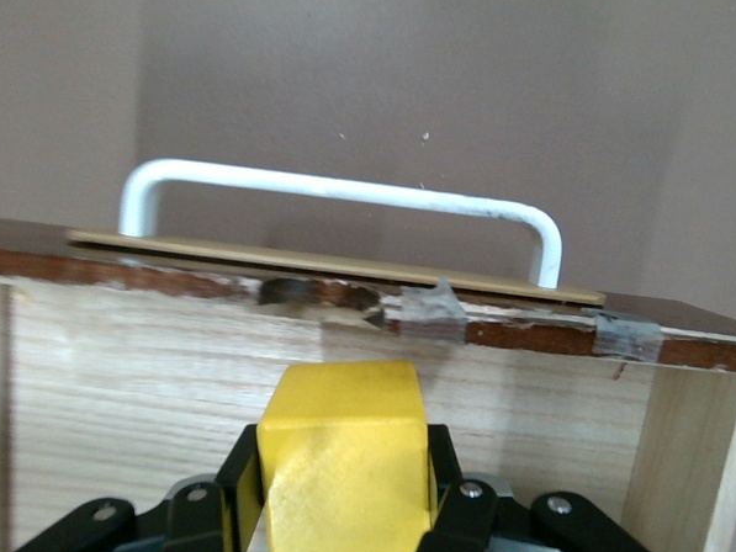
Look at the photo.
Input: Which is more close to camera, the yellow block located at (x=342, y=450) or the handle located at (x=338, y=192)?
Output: yellow block
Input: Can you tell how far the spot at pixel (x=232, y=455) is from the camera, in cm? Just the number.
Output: 13.7
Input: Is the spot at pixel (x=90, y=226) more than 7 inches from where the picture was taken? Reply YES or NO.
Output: YES
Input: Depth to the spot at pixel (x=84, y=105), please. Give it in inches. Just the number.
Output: 12.2
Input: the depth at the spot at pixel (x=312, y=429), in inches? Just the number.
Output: 5.2
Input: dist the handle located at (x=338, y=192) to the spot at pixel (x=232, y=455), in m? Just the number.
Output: 0.094
